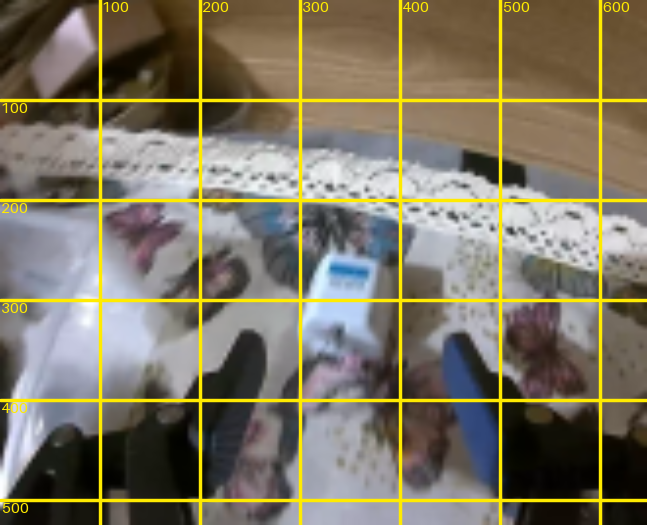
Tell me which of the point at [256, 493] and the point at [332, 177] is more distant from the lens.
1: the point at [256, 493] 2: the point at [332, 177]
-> 2
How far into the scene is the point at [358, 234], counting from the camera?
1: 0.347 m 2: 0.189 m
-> 2
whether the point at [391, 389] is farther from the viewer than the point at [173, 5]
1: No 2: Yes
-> 1
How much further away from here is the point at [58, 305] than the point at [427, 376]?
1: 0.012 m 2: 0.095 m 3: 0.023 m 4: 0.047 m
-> 3
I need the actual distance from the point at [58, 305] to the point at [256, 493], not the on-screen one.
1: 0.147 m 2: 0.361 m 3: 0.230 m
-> 1
